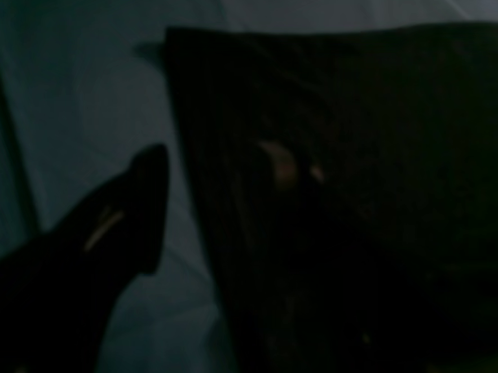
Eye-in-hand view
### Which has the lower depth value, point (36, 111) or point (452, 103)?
Point (36, 111) is closer.

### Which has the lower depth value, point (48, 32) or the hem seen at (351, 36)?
Point (48, 32) is closer.

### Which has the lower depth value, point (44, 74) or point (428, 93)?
Point (44, 74) is closer.

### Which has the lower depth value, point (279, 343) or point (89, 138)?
Point (89, 138) is closer.

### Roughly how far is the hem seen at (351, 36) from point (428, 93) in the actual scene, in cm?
That's roughly 8.7cm.

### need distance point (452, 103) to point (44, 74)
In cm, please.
approx 32.9cm

